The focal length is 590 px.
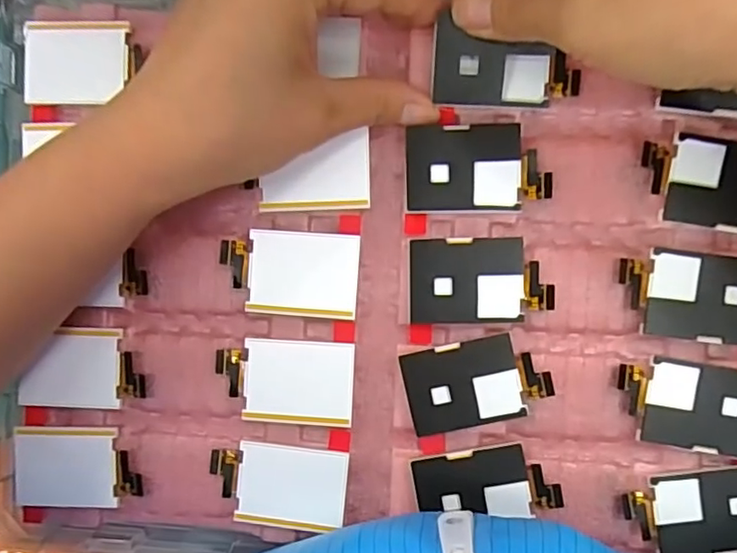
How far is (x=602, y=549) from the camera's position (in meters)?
0.190

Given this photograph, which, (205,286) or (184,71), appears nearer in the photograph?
(184,71)

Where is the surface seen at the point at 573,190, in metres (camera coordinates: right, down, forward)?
(0.084, -0.035, 0.243)

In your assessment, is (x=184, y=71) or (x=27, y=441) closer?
(x=184, y=71)

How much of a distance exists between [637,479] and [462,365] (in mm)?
86

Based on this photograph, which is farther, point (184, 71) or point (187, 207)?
point (187, 207)

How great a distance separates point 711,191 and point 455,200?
0.100 metres

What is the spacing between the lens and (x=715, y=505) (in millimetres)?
232

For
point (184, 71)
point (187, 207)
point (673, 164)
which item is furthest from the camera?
point (187, 207)

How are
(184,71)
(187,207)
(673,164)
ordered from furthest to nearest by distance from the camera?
1. (187,207)
2. (673,164)
3. (184,71)

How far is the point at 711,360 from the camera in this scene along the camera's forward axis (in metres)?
0.238

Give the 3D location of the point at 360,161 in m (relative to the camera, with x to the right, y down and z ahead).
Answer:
(-0.003, -0.047, 0.246)

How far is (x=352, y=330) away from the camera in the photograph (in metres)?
0.249

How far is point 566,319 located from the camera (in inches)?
9.55

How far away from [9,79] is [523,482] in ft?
0.969

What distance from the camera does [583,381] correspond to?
241mm

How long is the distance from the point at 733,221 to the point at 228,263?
20.5 cm

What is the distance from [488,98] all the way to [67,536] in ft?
0.876

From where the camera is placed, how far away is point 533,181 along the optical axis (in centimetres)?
24.2

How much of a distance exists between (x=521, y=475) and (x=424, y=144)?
0.140 meters

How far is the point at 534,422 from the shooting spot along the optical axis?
0.797 feet

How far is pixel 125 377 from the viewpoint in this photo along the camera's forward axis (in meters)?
0.257

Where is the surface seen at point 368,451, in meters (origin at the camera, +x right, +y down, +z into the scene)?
(0.000, 0.076, 0.252)
